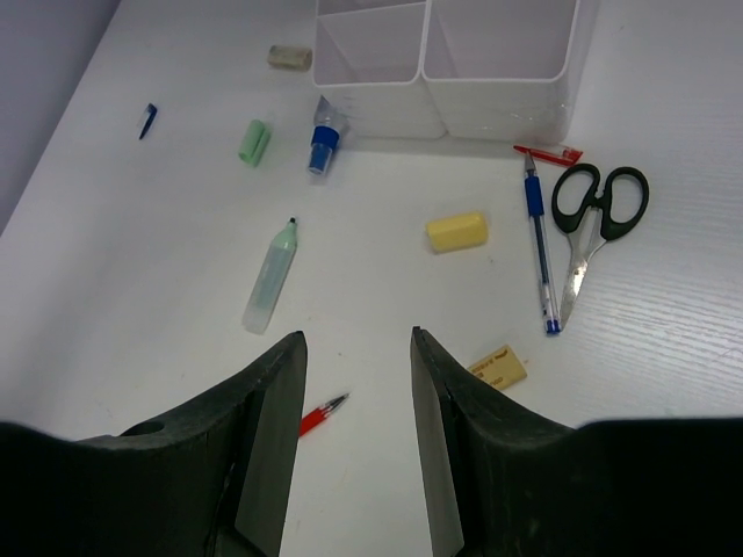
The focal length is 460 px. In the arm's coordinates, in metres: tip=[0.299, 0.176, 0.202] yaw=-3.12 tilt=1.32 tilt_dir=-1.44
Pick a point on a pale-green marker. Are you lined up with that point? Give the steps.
Pale-green marker: pixel (282, 250)
Going straight down, the gripper lands at: (480, 413)
Error right in the image ≈ -0.151 m
Error up in the image ≈ 0.145 m
Image right, in the arm's axes = (cos(yaw), sin(yaw)) = (cos(-3.12), sin(-3.12)) = (-1.000, -0.022)
Image up, in the arm's axes = (-sin(yaw), cos(yaw)) = (0.022, -1.000)
Move = error right × image right + error up × image up = -0.151 × (-1.000, -0.022) + 0.145 × (0.022, -1.000) = (0.154, -0.142) m
New position = tip + move = (0.299, 0.176) + (0.154, -0.142) = (0.453, 0.034) m
Distance to move = √(0.154² + (-0.142)²) = 0.209 m
Lined up (within 0.02 m)? 0.209 ≥ 0.02, so no
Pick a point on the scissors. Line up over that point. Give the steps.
Scissors: pixel (607, 231)
Going straight down, the gripper lands at: (480, 413)
Error right in the image ≈ 0.097 m
Error up in the image ≈ 0.106 m
Image right, in the arm's axes = (cos(yaw), sin(yaw)) = (cos(-3.12), sin(-3.12)) = (-1.000, -0.022)
Image up, in the arm's axes = (-sin(yaw), cos(yaw)) = (0.022, -1.000)
Move = error right × image right + error up × image up = 0.097 × (-1.000, -0.022) + 0.106 × (0.022, -1.000) = (-0.095, -0.108) m
New position = tip + move = (0.299, 0.176) + (-0.095, -0.108) = (0.204, 0.068) m
Distance to move = √((-0.095)² + (-0.108)²) = 0.144 m
Lined up already (within 0.02 m)? 0.144 ≥ 0.02, so no
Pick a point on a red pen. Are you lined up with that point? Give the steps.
Red pen: pixel (320, 412)
Going straight down, the gripper lands at: (480, 413)
Error right in the image ≈ -0.116 m
Error up in the image ≈ 0.009 m
Image right, in the arm's axes = (cos(yaw), sin(yaw)) = (cos(-3.12), sin(-3.12)) = (-1.000, -0.022)
Image up, in the arm's axes = (-sin(yaw), cos(yaw)) = (0.022, -1.000)
Move = error right × image right + error up × image up = -0.116 × (-1.000, -0.022) + 0.009 × (0.022, -1.000) = (0.116, -0.006) m
New position = tip + move = (0.299, 0.176) + (0.116, -0.006) = (0.415, 0.170) m
Distance to move = √(0.116² + (-0.006)²) = 0.116 m
Lined up (within 0.02 m)? 0.116 ≥ 0.02, so no
